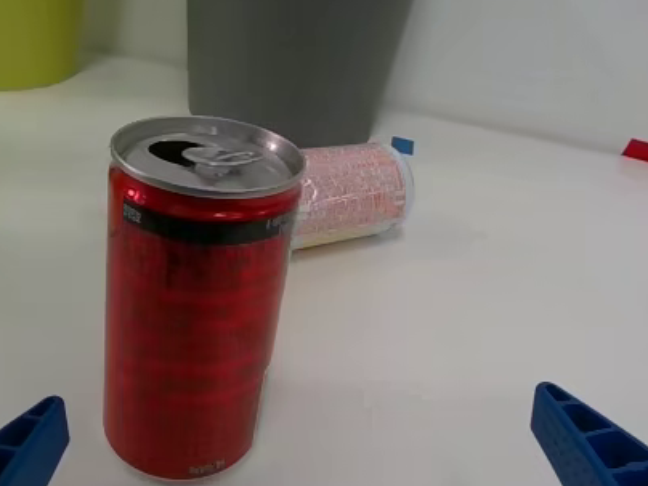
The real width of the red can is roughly 0.049m.
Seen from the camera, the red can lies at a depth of 0.160m.
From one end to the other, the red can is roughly 0.112m.
